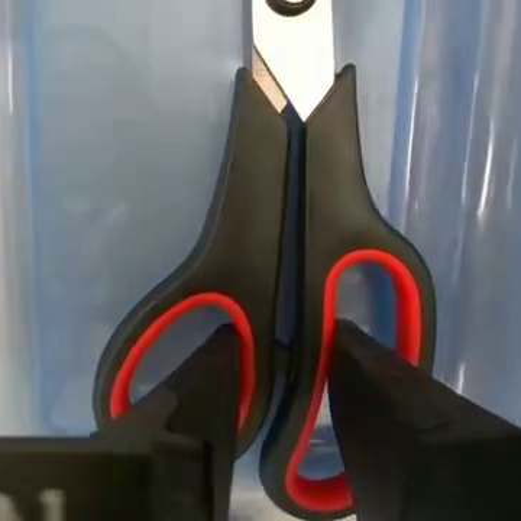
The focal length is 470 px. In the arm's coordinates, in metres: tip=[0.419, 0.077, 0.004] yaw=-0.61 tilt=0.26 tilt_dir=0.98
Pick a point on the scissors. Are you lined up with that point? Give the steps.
Scissors: at (271, 313)
Spot straight below the gripper: (279, 342)
Offset right in the image ≈ -0.003 m
Offset up in the image ≈ 0.009 m
Image right, in the arm's axes = (cos(yaw), sin(yaw)) = (cos(-0.61), sin(-0.61)) = (0.820, -0.573)
Image up, in the arm's axes = (-sin(yaw), cos(yaw)) = (0.573, 0.820)
Move = offset right × image right + offset up × image up = -0.003 × (0.820, -0.573) + 0.009 × (0.573, 0.820) = (0.003, 0.009) m
New position = tip + move = (0.419, 0.077) + (0.003, 0.009) = (0.422, 0.086) m
Length of the move = √(0.003² + 0.009²) = 0.009 m
Lined up (within 0.02 m)? 0.009 < 0.02, so yes
